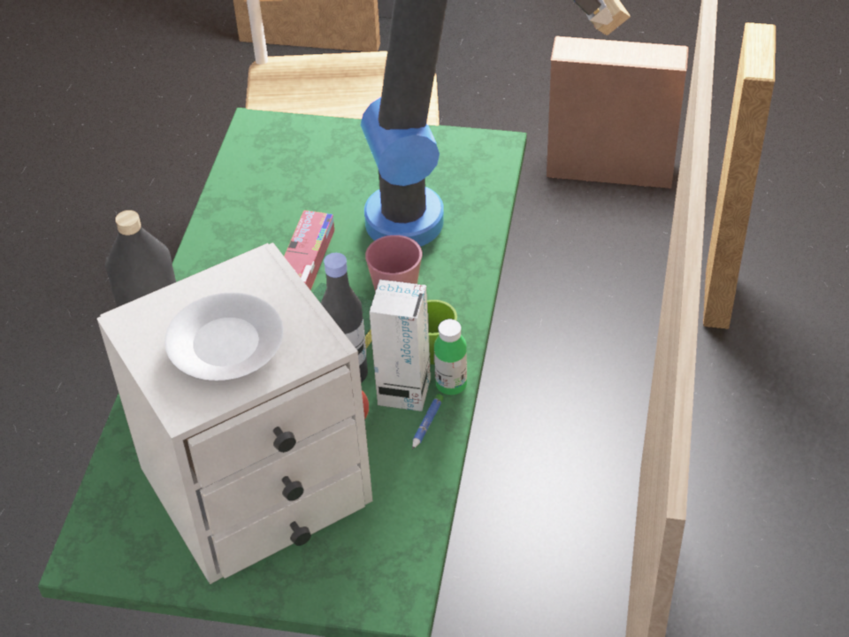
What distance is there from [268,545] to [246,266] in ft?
1.189

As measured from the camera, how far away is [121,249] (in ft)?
6.173

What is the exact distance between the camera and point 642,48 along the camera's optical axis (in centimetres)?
346.8

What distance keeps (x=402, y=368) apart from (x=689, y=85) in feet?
7.468

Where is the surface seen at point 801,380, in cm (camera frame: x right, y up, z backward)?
(86.1, -14.2, -323.5)

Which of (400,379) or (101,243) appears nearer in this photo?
(400,379)

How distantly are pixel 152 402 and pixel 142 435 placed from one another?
0.182m

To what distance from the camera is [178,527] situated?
74.40 inches

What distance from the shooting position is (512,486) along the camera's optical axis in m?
3.060

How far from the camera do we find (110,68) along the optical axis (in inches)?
162.20

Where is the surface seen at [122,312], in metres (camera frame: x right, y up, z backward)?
(-0.374, 0.007, -1.756)

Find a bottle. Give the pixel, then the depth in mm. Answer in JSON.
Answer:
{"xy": [450, 358], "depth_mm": 1989}

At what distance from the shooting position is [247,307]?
1740mm

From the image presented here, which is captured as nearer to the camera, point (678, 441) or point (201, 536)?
point (678, 441)

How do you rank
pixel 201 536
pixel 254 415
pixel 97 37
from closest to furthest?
pixel 254 415 → pixel 201 536 → pixel 97 37

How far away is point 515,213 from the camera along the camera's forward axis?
3645 millimetres

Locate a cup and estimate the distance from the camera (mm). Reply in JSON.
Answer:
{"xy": [393, 260], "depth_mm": 2175}

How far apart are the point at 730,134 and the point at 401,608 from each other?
5.392 ft

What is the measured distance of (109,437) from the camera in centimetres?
201.4
